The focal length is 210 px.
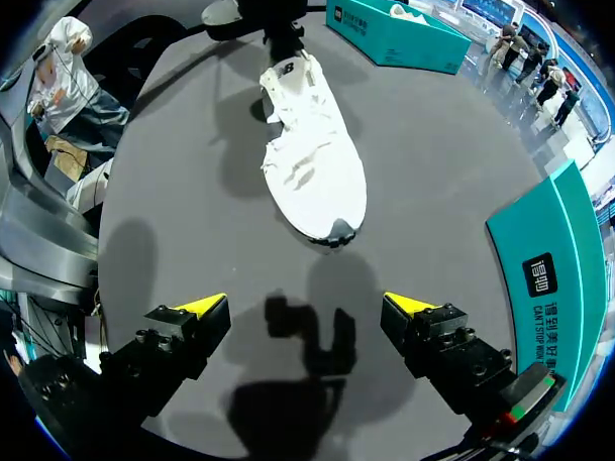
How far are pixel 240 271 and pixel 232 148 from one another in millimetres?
177

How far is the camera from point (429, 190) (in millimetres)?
261

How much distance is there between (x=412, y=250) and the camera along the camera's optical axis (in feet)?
0.766

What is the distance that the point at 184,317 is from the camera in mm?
70

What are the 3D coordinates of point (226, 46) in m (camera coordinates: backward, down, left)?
(-0.425, -0.543, 0.241)

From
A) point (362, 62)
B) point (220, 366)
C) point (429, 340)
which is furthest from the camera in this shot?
point (362, 62)

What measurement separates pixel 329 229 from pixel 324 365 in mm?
145

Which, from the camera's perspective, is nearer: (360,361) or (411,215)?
(360,361)

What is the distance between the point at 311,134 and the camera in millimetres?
209

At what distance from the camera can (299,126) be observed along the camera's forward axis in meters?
0.210

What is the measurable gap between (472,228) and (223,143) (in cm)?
38.8

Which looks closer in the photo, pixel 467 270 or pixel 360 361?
pixel 360 361

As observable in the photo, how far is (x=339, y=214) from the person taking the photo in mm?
205

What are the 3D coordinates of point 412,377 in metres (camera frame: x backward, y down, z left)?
(-0.183, 0.173, -0.122)

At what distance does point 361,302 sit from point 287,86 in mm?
255

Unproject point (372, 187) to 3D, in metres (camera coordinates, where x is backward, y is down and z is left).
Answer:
(-0.261, -0.055, -0.083)

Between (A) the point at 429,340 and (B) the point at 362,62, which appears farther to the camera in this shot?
(B) the point at 362,62

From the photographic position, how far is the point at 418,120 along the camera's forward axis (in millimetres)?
308

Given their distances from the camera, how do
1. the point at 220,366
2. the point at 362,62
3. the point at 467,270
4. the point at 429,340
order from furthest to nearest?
the point at 362,62 → the point at 467,270 → the point at 220,366 → the point at 429,340

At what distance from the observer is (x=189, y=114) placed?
1.033 feet

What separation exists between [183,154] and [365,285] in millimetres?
320

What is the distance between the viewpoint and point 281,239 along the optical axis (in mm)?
239

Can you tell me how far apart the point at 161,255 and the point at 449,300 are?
1.211 ft
